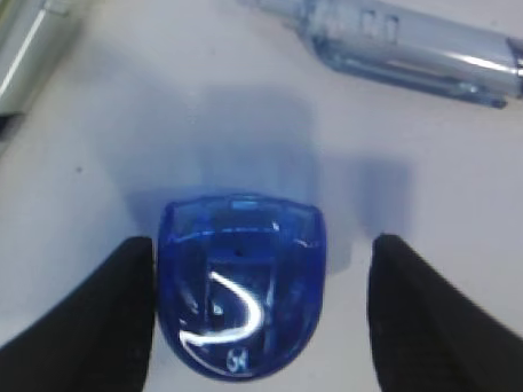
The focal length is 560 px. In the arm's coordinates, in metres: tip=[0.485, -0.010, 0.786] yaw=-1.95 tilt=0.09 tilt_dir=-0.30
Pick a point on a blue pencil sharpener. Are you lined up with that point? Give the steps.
Blue pencil sharpener: pixel (239, 282)
Where the gripper would land: (263, 276)
Gap right in the image ≈ -0.005 m
Gap up in the image ≈ -0.001 m
Image right, in the arm's axes = (cos(yaw), sin(yaw)) = (cos(-1.95), sin(-1.95)) = (-0.370, -0.929)
Image up, in the arm's axes = (-sin(yaw), cos(yaw)) = (0.929, -0.370)
Move = gap right × image right + gap up × image up = -0.005 × (-0.370, -0.929) + (-0.001) × (0.929, -0.370) = (0.001, 0.005) m
New position = tip + move = (0.485, -0.010) + (0.001, 0.005) = (0.486, -0.005) m
Distance to move = √(0.001² + 0.005²) = 0.005 m
Lined up (within 0.02 m)? 0.005 < 0.02, so yes
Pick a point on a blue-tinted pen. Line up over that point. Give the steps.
Blue-tinted pen: pixel (425, 61)
Where the gripper would land: (263, 276)
Gap right in the image ≈ 0.033 m
Gap up in the image ≈ 0.045 m
Image right, in the arm's axes = (cos(yaw), sin(yaw)) = (cos(-1.95), sin(-1.95)) = (-0.370, -0.929)
Image up, in the arm's axes = (-sin(yaw), cos(yaw)) = (0.929, -0.370)
Move = gap right × image right + gap up × image up = 0.033 × (-0.370, -0.929) + 0.045 × (0.929, -0.370) = (0.030, -0.047) m
New position = tip + move = (0.485, -0.010) + (0.030, -0.047) = (0.515, -0.057) m
Distance to move = √(0.030² + (-0.047)²) = 0.056 m
Already lined up (within 0.02 m)? 0.056 ≥ 0.02, so no
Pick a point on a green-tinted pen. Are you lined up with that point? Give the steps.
Green-tinted pen: pixel (10, 68)
Where the gripper would land: (263, 276)
Gap right in the image ≈ -0.051 m
Gap up in the image ≈ 0.043 m
Image right, in the arm's axes = (cos(yaw), sin(yaw)) = (cos(-1.95), sin(-1.95)) = (-0.370, -0.929)
Image up, in the arm's axes = (-sin(yaw), cos(yaw)) = (0.929, -0.370)
Move = gap right × image right + gap up × image up = -0.051 × (-0.370, -0.929) + 0.043 × (0.929, -0.370) = (0.059, 0.031) m
New position = tip + move = (0.485, -0.010) + (0.059, 0.031) = (0.544, 0.021) m
Distance to move = √(0.059² + 0.031²) = 0.067 m
Lined up (within 0.02 m)? 0.067 ≥ 0.02, so no
